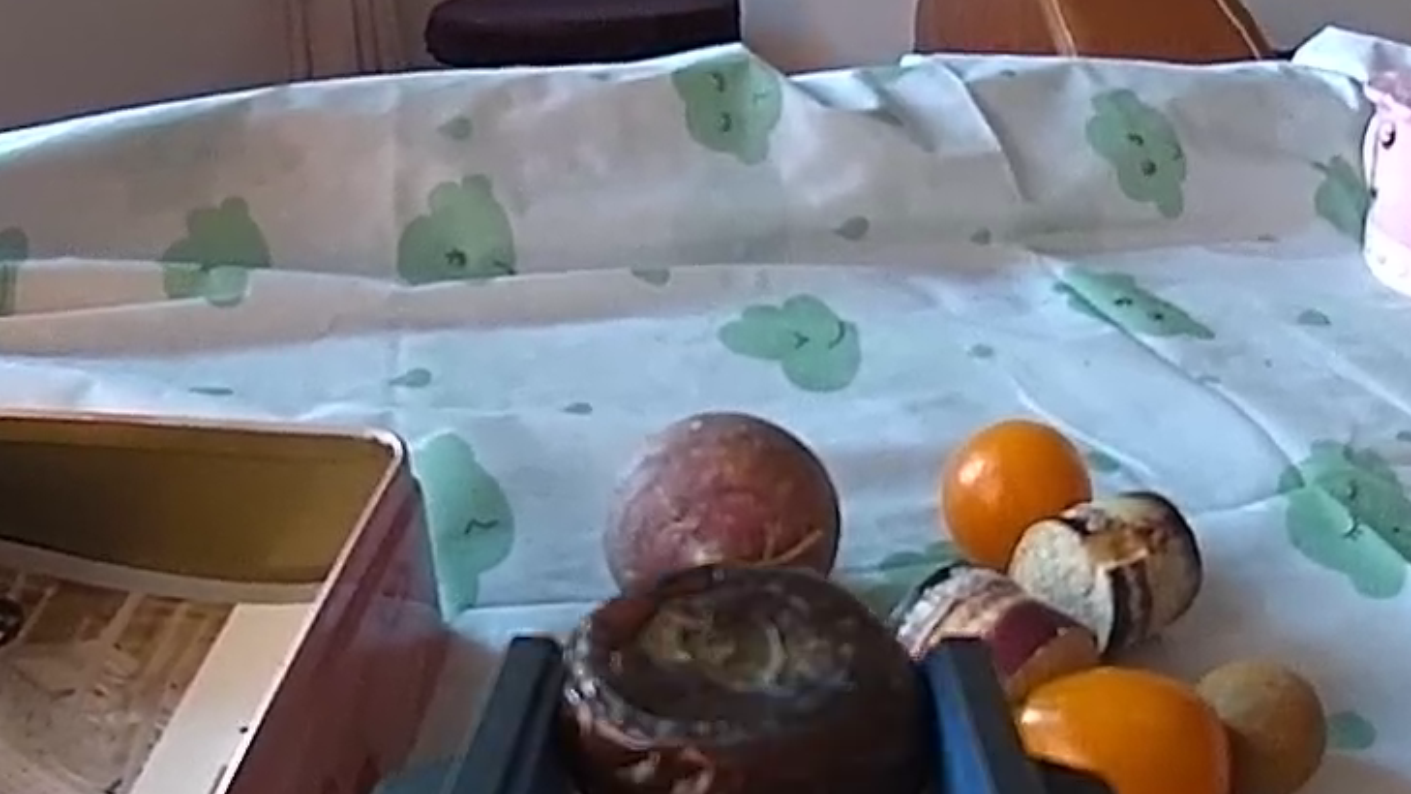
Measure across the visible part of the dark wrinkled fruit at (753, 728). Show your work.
Actual size ≈ 3.2 cm
Endpoints: (571, 728), (926, 728)
Size in pixels = 926 - 571 = 355 px
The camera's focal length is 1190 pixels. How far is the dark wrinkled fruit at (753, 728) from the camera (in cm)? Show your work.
Distance from the camera = focal length × actual size / size in pixels = 1190 × 3.2 / 355 = 10.7 cm
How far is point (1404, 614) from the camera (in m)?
0.245
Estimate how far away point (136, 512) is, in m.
0.244
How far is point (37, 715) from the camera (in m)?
0.209
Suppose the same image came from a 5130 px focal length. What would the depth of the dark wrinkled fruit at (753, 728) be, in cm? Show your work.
Distance from the camera = focal length × actual size / size in pixels = 5130 × 3.2 / 355 = 46.2 cm
